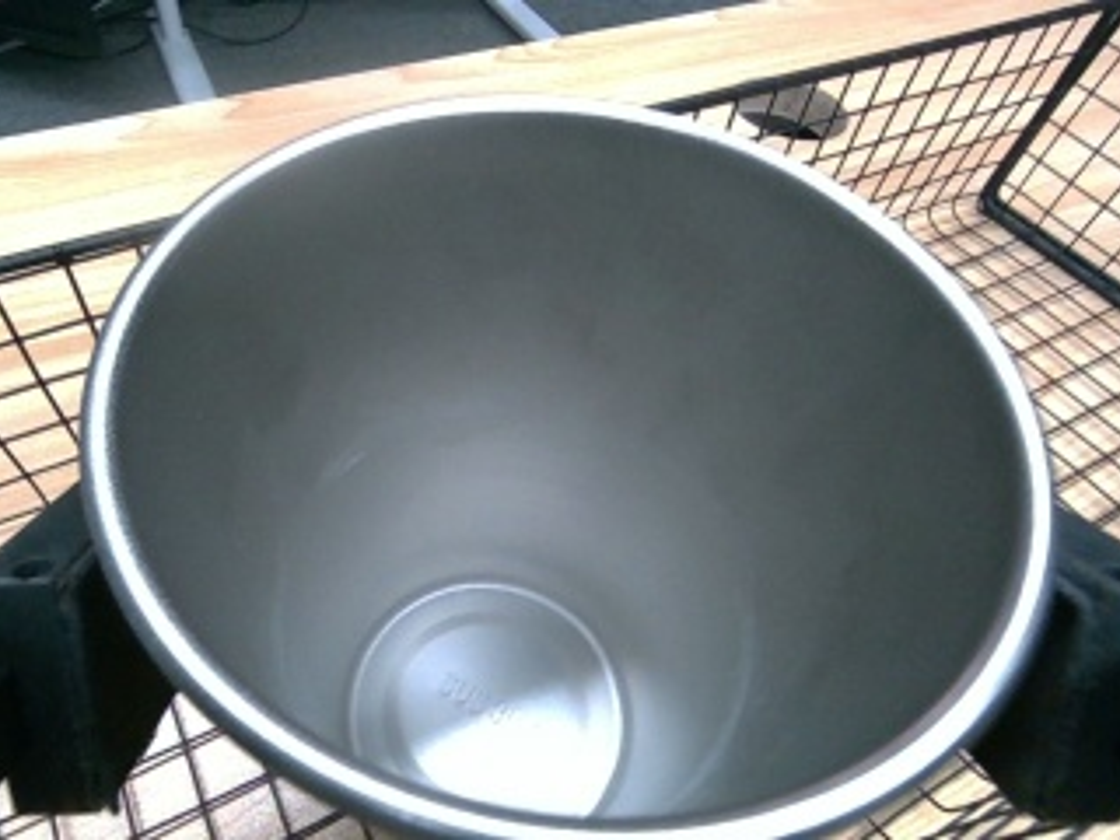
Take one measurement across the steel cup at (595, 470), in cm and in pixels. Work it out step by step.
Physical size ≈ 7.2 cm
Endpoints: (85, 470), (1048, 470)
Size in the image = 1048 − 85 = 963 px
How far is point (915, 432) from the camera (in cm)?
7.2
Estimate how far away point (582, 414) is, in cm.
11.5
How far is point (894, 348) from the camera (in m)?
0.07
